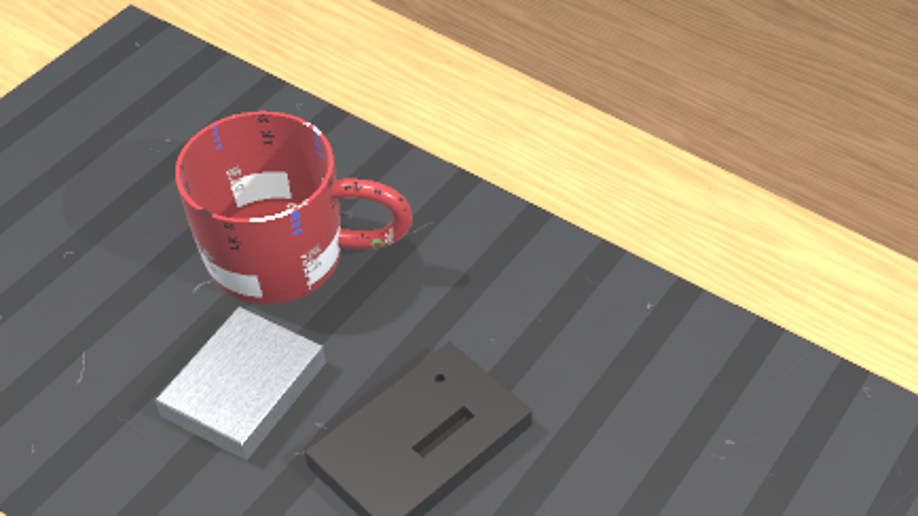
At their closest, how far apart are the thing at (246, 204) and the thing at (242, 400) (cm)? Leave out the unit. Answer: 1.3
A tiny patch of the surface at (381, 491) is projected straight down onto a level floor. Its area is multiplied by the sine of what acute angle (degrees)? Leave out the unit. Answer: 90
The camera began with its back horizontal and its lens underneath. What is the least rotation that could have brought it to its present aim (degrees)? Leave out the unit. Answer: 41
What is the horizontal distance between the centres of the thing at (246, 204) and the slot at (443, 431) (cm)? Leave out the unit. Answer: 15.9
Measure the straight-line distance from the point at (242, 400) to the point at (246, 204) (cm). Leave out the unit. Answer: 14.1
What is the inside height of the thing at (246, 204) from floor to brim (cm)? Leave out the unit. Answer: 6.3
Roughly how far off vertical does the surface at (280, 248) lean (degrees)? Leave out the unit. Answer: 1
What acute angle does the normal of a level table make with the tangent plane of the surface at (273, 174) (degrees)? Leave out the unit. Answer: 3
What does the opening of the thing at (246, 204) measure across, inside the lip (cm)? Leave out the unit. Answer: 7.5
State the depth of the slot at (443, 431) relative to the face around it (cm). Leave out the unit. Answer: 0.9
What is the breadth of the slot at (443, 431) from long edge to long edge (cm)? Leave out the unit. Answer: 0.8
